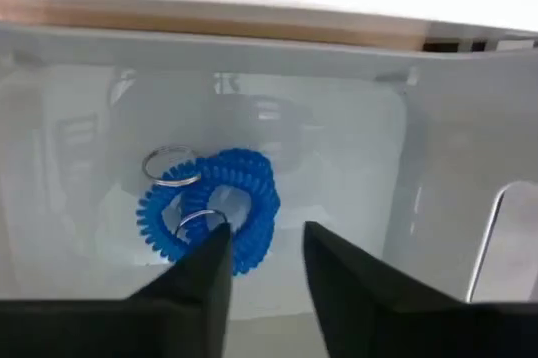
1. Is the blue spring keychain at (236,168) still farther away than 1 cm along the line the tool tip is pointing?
yes
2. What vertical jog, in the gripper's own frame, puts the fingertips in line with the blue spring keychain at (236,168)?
up: 1.5 cm
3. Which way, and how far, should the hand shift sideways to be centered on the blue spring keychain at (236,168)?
left: 1.0 cm
